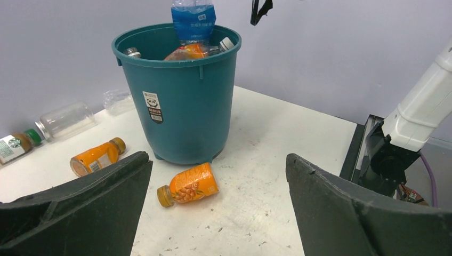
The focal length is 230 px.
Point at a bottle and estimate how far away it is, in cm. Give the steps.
Pixel: (17, 143)
Opposite edges: (12, 134), (22, 154)
Span in the image = sqrt((22 - 12)^2 + (154 - 134)^2) = 22 px
Physical span ≈ 5.3 cm
Distance from the camera = focal length * physical span / span in the image = 230 * 5.3 / 22 = 55.4 cm
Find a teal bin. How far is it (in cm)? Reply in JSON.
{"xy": [181, 90], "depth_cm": 39.1}
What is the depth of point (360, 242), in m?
0.066
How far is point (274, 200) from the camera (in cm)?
48.1
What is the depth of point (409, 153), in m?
0.394
